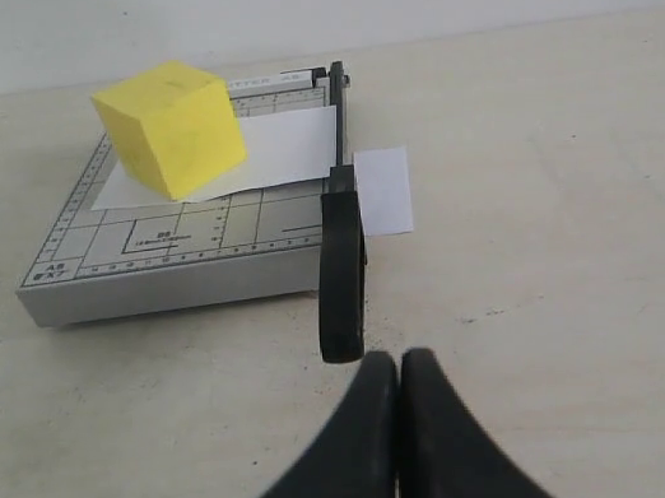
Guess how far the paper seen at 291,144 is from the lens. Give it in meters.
Depth: 0.447 meters.
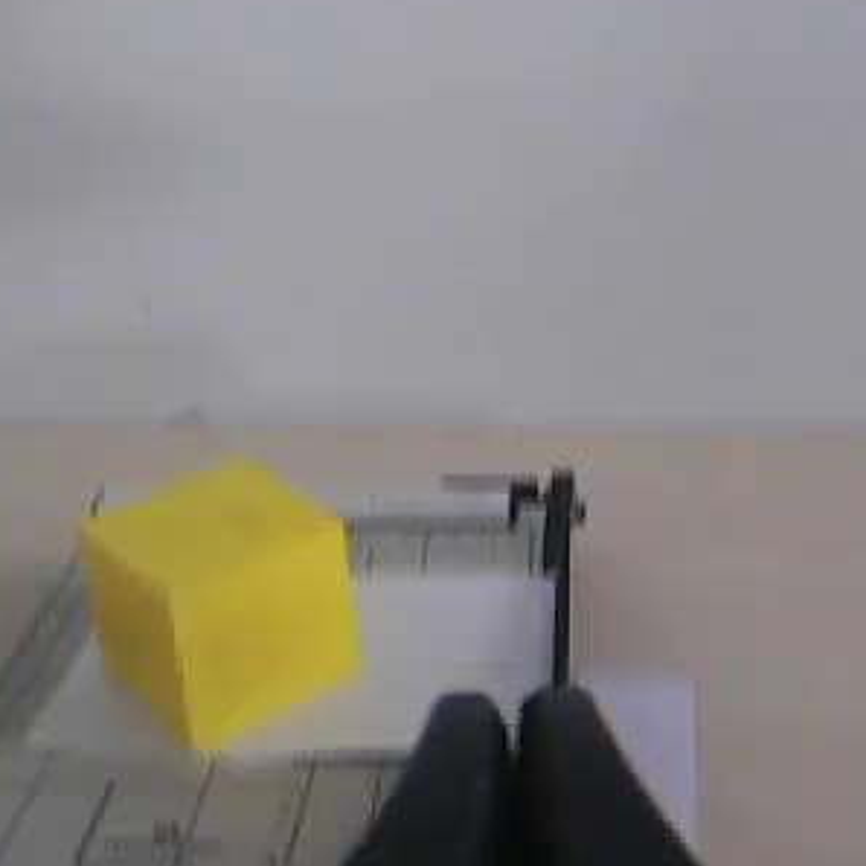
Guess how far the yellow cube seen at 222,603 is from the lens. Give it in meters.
Depth: 0.420 meters.
